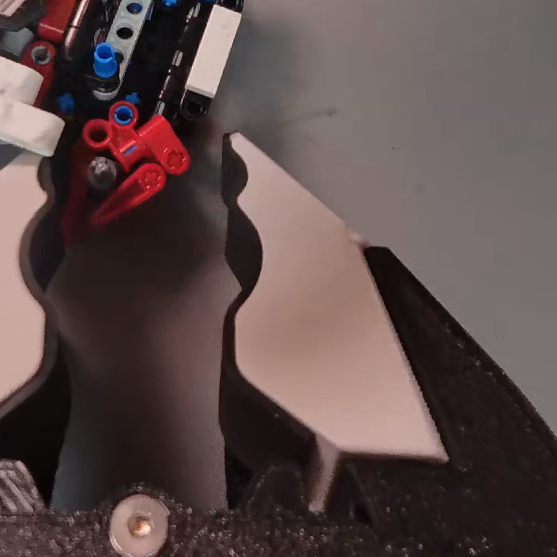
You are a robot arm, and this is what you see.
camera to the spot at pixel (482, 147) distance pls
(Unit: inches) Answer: 7.2 in, roughly.
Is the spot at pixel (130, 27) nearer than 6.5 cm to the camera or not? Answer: No
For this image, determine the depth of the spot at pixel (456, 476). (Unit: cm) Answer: Roughly 7.1 cm.
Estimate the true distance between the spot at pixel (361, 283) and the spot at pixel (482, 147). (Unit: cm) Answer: Roughly 11.1 cm in a straight line.
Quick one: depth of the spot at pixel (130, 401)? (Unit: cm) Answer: It's about 14.3 cm away.
